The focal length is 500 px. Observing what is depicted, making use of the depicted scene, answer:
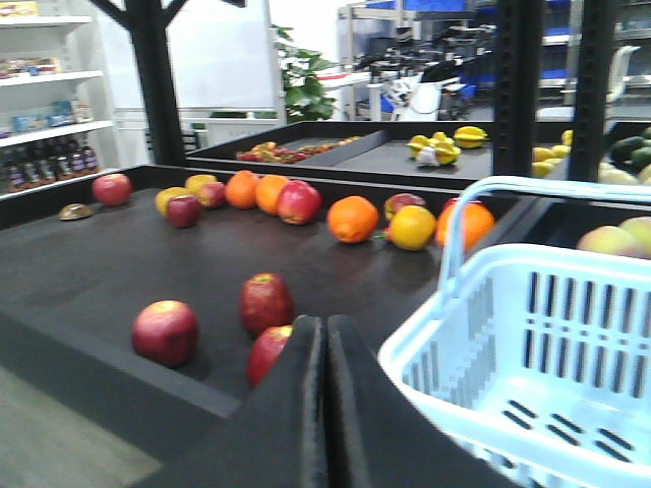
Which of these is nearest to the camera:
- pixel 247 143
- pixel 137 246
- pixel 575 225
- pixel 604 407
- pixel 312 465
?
pixel 312 465

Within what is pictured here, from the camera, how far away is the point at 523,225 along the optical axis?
809 millimetres

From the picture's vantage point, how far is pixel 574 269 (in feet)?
1.582

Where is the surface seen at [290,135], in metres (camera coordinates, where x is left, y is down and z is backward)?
(0.133, -0.396, -2.117)

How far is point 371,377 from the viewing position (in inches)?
3.48

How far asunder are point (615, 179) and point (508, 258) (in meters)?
0.608

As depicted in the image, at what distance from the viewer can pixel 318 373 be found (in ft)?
0.300

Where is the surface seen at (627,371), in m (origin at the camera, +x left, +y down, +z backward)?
(-0.287, 0.134, -0.478)

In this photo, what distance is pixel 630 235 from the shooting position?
0.737 meters

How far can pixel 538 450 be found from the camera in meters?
0.265

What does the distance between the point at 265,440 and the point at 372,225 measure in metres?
0.899

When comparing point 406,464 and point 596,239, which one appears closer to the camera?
point 406,464

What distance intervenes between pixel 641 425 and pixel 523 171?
59.4 cm

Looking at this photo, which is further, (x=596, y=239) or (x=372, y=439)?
(x=596, y=239)

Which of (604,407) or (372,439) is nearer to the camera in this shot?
(372,439)

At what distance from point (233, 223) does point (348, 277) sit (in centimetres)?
42.4

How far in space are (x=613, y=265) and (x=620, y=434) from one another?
153 mm

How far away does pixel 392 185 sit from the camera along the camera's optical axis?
3.627 feet

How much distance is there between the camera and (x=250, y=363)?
0.530 m

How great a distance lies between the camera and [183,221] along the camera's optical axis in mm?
1144

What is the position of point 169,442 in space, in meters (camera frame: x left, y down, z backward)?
(0.148, 0.207, -0.493)

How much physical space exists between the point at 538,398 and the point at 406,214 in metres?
0.432

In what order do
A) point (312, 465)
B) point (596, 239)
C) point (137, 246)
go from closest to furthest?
point (312, 465), point (596, 239), point (137, 246)
